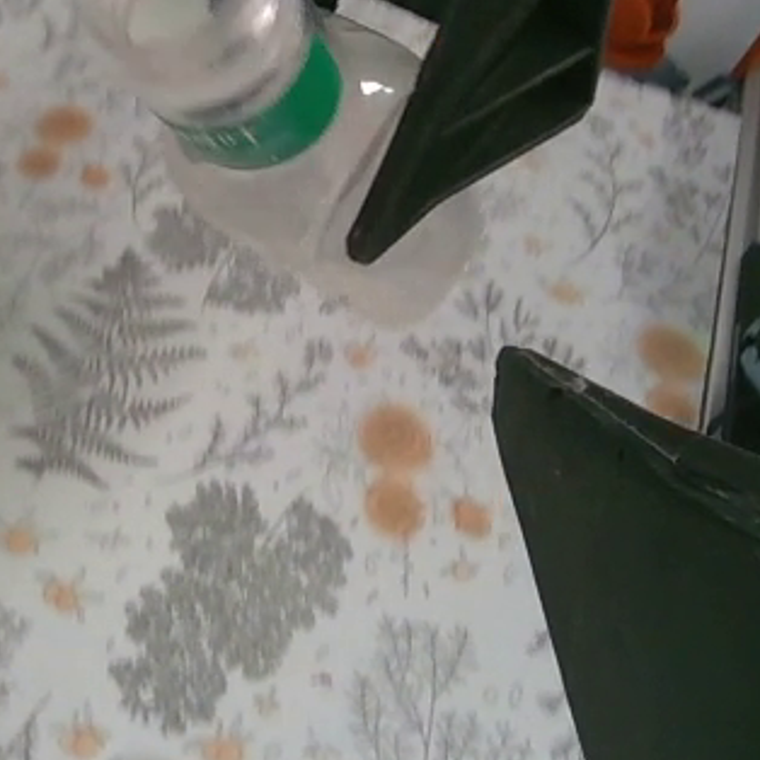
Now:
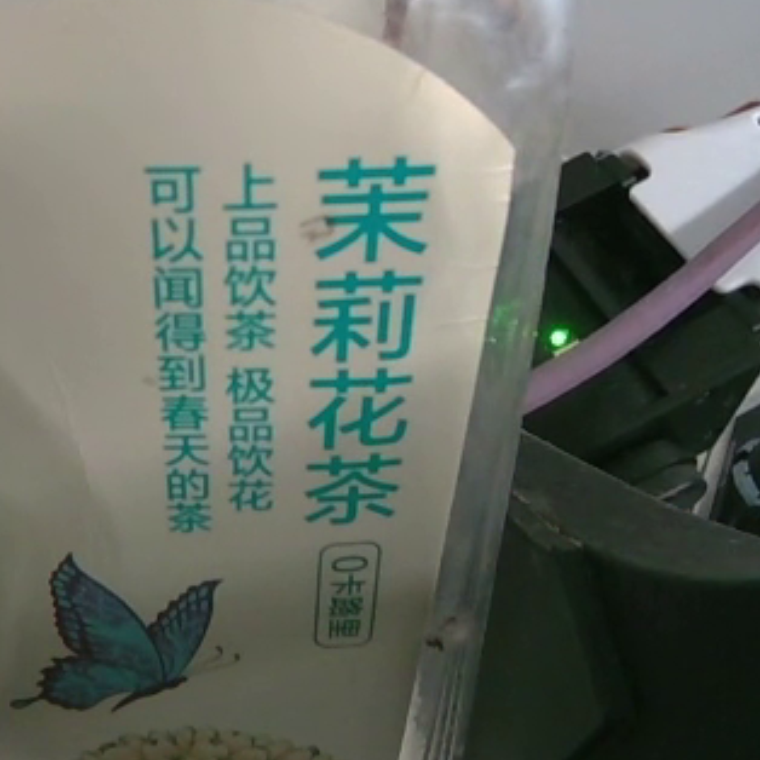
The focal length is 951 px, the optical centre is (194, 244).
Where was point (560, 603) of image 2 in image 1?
on the gripper
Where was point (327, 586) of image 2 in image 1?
out of view
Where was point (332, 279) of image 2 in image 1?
out of view
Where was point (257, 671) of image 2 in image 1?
out of view
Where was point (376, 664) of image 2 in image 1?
out of view
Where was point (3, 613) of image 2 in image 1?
moved
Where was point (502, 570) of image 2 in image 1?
on the gripper
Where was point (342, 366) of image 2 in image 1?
out of view
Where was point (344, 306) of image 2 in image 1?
out of view
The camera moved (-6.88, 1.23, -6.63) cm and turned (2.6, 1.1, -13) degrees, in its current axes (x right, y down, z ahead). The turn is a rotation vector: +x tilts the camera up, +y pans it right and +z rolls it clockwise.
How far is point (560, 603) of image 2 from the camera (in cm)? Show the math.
Match in image 1: it moves with the camera, so can't triangulate
Depth ≈ 6.8 cm
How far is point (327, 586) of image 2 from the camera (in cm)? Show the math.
Match in image 1: out of view, so can't triangulate
Depth ≈ 7.2 cm
